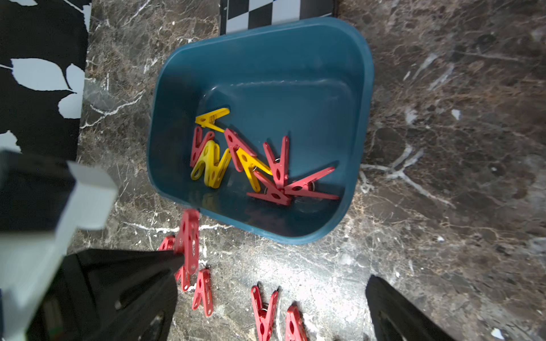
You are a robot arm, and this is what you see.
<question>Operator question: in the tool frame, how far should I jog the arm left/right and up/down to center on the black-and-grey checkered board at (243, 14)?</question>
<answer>Left 3.4cm, then up 14.5cm.</answer>
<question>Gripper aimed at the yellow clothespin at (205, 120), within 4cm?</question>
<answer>No.</answer>
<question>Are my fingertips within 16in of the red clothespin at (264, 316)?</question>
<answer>Yes.</answer>
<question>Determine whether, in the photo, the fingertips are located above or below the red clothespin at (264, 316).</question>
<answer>Above.</answer>
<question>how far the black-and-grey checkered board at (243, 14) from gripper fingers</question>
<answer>26.5cm.</answer>
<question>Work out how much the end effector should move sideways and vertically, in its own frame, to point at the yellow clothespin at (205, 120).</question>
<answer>Left 9.2cm, then up 3.2cm.</answer>
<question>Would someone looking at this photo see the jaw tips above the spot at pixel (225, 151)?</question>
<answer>No.</answer>
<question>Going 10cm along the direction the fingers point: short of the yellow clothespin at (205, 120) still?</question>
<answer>Yes.</answer>
